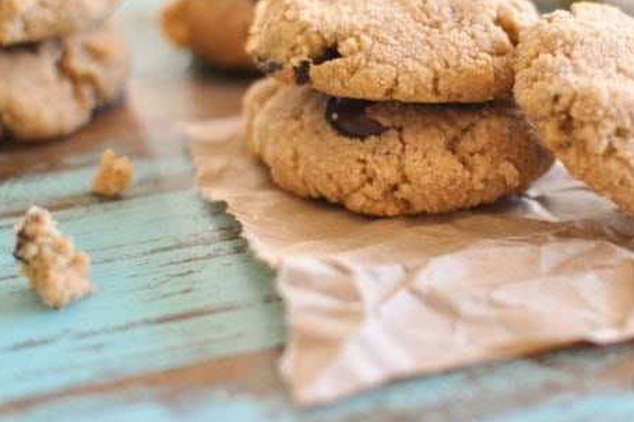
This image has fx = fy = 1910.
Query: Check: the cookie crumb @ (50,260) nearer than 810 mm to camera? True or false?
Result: True
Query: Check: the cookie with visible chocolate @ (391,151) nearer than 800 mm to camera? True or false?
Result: True
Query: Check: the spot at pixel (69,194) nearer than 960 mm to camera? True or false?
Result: True
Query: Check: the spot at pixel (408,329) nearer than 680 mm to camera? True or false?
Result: True
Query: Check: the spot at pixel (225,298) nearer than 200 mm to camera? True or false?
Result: False
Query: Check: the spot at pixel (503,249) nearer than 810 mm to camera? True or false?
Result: True
